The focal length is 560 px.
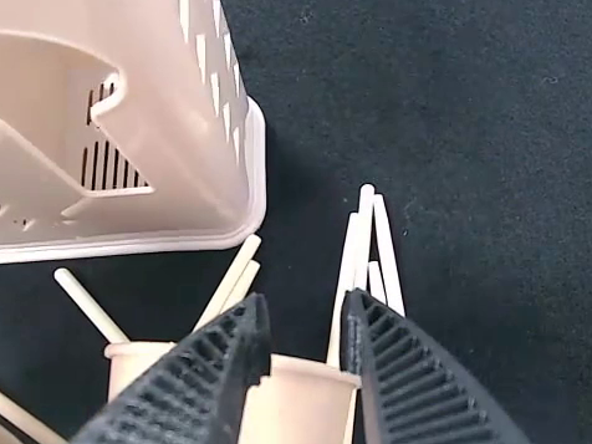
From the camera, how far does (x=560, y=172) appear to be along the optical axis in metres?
0.226

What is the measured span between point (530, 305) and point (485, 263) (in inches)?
0.87

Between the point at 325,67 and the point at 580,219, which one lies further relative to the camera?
the point at 325,67

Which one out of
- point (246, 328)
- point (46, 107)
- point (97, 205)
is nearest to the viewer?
point (246, 328)

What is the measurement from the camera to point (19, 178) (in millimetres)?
176

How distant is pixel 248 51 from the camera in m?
0.271

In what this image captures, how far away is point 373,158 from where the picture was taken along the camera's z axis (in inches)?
9.38

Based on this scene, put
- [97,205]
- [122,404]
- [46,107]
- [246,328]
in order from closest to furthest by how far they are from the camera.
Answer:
[122,404]
[246,328]
[97,205]
[46,107]

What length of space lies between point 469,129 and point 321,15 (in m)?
0.093

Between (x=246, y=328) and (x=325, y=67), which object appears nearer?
(x=246, y=328)

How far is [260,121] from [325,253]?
0.066 metres

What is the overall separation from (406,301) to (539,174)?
0.252 feet

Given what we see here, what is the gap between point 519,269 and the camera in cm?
21.1

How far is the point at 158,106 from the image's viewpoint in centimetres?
15.3

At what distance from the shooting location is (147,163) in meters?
0.173

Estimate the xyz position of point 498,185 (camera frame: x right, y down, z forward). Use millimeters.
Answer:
(82, -15, 227)

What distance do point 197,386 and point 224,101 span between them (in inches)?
4.51

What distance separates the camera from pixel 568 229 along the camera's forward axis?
216 mm

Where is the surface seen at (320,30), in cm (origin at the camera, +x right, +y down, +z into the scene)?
(1.2, -9.1, 27.1)

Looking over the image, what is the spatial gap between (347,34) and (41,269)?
0.171 metres

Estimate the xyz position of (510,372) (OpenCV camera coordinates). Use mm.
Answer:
(75, 53, 196)

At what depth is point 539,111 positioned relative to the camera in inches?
9.42

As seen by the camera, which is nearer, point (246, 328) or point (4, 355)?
point (246, 328)
